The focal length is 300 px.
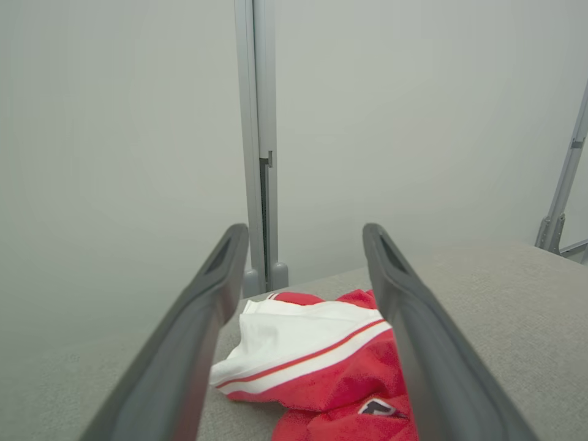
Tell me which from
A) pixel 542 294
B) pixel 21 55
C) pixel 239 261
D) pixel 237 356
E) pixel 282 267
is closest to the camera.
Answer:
pixel 239 261

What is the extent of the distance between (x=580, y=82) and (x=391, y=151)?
2.469ft

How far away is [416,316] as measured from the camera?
70 millimetres

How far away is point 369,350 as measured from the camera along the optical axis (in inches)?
7.58

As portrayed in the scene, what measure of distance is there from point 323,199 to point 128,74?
42.8 centimetres

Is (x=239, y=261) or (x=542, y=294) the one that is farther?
(x=542, y=294)

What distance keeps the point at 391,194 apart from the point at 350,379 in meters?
0.619

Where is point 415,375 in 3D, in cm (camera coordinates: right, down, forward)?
(2.7, 3.4, 6.4)

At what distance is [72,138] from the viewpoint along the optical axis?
0.477 metres

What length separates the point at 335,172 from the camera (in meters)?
0.666

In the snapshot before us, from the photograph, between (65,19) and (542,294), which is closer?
(542,294)

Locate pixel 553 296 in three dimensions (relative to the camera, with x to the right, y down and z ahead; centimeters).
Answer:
(34.5, 10.2, 37.0)

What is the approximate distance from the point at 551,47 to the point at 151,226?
1.122 metres

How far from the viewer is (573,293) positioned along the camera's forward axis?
373mm

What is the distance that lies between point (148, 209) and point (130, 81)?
0.215m

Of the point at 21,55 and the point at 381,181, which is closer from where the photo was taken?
the point at 21,55

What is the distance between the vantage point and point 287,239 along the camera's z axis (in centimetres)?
68.7

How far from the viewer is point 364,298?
315 millimetres

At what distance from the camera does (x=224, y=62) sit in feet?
1.680

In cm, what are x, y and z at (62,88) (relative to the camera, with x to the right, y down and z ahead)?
(-34.5, -19.7, 45.0)

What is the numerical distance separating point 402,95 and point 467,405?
71.2cm

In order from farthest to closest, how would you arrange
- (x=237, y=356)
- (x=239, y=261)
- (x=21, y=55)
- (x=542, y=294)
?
1. (x=21, y=55)
2. (x=542, y=294)
3. (x=237, y=356)
4. (x=239, y=261)

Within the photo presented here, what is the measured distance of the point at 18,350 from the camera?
1.833 feet
